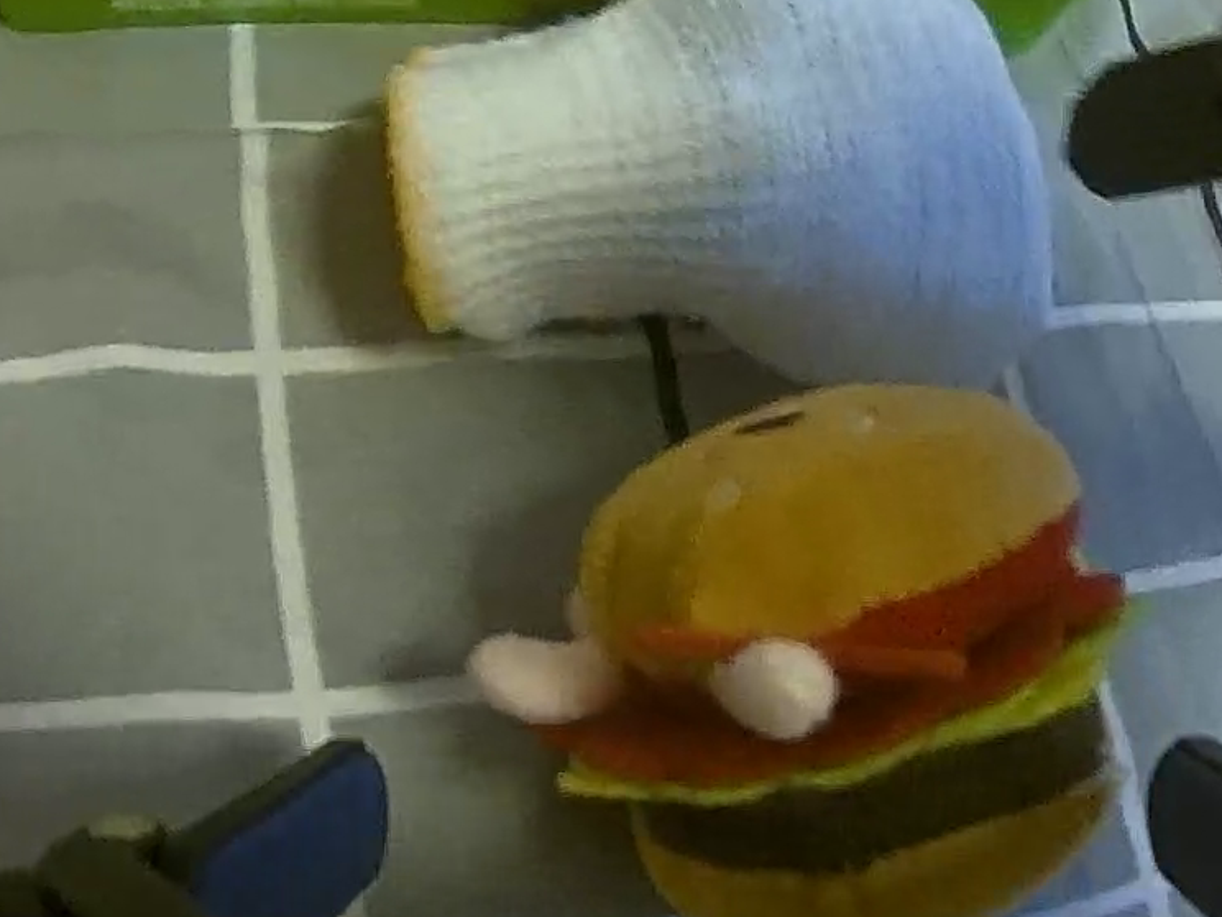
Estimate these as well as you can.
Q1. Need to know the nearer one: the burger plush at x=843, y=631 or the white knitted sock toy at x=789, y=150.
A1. Looks like the burger plush.

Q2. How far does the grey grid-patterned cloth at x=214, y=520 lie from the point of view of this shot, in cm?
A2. It's 18.1 centimeters away.

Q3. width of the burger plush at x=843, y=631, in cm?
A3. Something like 7.5 centimeters.

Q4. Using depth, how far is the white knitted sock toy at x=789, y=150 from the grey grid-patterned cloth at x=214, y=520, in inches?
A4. The distance is about 4.2 inches.

